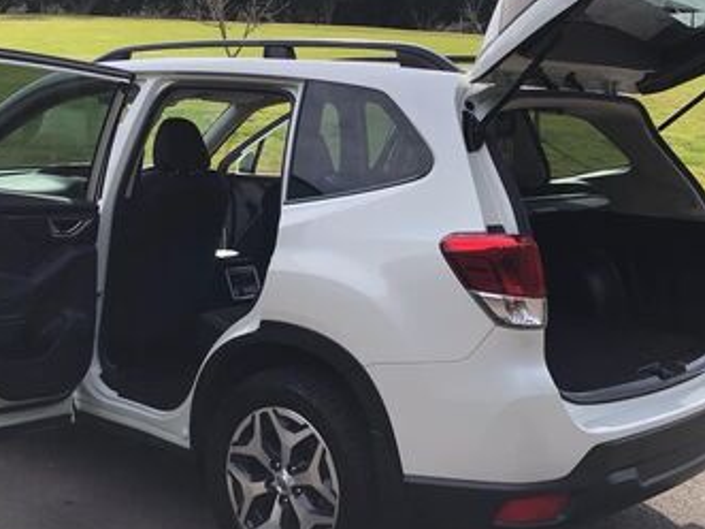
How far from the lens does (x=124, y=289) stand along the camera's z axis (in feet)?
13.4

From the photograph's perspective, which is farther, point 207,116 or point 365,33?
point 365,33

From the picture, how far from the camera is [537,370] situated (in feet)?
9.59

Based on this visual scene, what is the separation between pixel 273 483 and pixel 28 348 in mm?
1034

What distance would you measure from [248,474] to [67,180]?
6.02ft

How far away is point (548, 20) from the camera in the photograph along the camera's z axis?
2915 mm

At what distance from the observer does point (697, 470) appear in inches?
133

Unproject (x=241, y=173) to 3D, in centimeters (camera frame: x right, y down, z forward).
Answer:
(-54, -44, 506)

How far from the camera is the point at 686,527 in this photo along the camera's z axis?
410 cm

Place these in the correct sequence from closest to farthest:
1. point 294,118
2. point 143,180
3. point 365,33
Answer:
point 294,118 < point 143,180 < point 365,33

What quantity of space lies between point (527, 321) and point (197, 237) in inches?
75.2

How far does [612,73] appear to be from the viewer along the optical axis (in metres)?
3.90

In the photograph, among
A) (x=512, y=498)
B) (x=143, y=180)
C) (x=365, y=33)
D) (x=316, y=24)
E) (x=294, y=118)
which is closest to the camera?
(x=512, y=498)

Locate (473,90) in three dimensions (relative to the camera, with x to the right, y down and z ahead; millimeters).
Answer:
(372, -533, 3172)

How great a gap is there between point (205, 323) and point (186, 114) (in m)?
0.89

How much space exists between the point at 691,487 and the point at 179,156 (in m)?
2.60

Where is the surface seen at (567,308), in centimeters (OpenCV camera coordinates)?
(83, 17, 405)

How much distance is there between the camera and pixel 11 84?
3.77m

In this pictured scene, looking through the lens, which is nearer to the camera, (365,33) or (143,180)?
(143,180)

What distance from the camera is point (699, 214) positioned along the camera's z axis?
3924 mm

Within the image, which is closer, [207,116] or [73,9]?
[207,116]

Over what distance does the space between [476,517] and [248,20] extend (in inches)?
2024

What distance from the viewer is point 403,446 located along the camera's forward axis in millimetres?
3035
